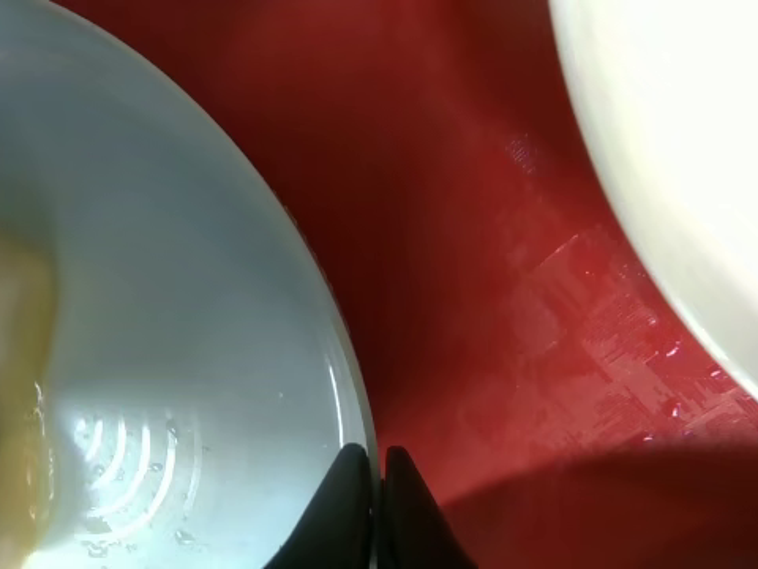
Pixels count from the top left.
Along its own axes, the gripper should go toward the white plate near column 38, row 135 by 75 millimeters left and 54 millimeters up.
Looking down the gripper's axis, the fingertips are behind the white plate near column 38, row 135 by 45 millimeters.
